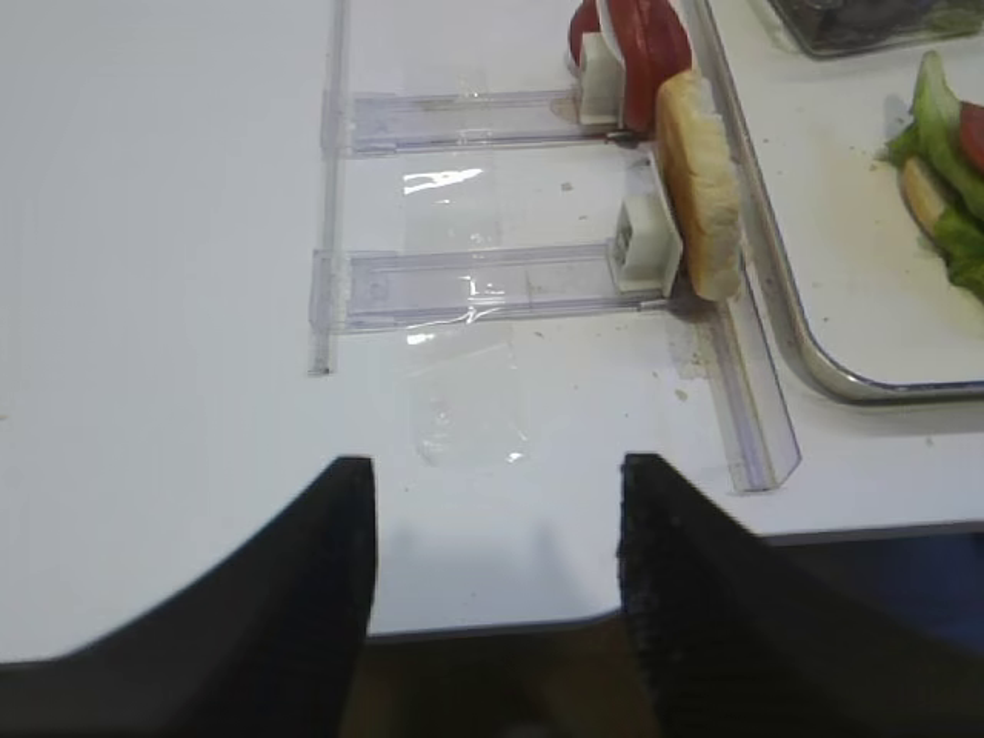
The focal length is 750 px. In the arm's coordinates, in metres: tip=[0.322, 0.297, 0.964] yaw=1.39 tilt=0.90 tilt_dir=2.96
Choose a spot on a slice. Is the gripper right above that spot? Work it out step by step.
Slice: at (695, 152)
Going straight down, the gripper lands at: (495, 656)
Gap right in the picture ≈ 0.071 m
Gap up in the picture ≈ 0.148 m
Picture right, in the arm's axes = (cos(yaw), sin(yaw)) = (cos(1.39), sin(1.39)) = (0.180, 0.984)
Picture up, in the arm's axes = (-sin(yaw), cos(yaw)) = (-0.984, 0.180)
Move = gap right · picture right + gap up · picture up = 0.071 · (0.180, 0.984) + 0.148 · (-0.984, 0.180) = (-0.133, 0.097) m
New position = tip + move = (0.322, 0.297) + (-0.133, 0.097) = (0.189, 0.394) m
Length of the move = √((-0.133)² + 0.097²) = 0.165 m
Lined up (within 0.02 m)? 0.165 ≥ 0.02, so no
